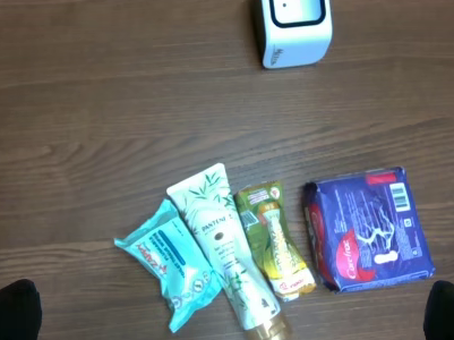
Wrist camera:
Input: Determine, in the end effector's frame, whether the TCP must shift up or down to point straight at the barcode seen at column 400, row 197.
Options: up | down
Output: down
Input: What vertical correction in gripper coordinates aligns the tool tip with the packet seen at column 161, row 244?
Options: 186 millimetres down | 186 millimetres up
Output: 186 millimetres down
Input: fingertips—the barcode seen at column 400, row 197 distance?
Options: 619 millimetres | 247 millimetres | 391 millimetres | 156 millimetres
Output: 391 millimetres
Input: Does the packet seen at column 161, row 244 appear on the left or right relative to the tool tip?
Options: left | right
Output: left
